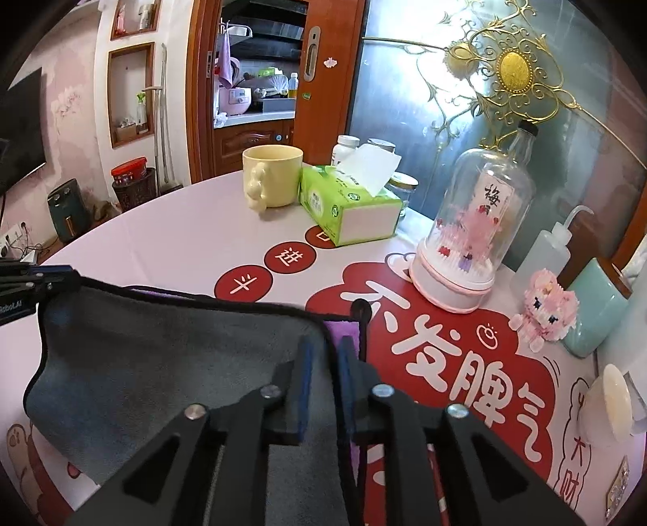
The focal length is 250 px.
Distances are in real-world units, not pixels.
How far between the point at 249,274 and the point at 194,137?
1.033 metres

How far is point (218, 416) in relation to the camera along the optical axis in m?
0.064

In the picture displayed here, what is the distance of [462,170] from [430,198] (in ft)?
0.786

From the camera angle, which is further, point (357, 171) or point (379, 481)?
point (357, 171)

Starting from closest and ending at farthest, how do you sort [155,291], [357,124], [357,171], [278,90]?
[155,291]
[357,171]
[357,124]
[278,90]

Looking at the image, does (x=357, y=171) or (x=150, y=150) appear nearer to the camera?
(x=357, y=171)

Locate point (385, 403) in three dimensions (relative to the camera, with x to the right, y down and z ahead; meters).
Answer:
(0.019, 0.039, 0.069)

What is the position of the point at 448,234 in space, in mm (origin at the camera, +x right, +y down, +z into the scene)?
(144, -51, 259)

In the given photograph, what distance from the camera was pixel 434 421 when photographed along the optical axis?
6.3 centimetres

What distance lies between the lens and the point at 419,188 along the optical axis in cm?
44.1

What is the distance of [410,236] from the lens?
1.188ft

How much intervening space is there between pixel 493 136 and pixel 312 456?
48.7 cm

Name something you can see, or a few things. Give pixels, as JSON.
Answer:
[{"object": "glass dome ornament", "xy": [465, 238]}, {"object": "squeeze bottle", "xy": [546, 251]}, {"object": "teal box", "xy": [599, 307]}]

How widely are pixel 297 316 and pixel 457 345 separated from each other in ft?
0.540

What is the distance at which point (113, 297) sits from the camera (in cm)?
19.5

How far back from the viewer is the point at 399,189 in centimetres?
35.9

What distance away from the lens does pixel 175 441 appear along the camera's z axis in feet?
0.163

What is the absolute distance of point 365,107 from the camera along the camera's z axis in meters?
0.424
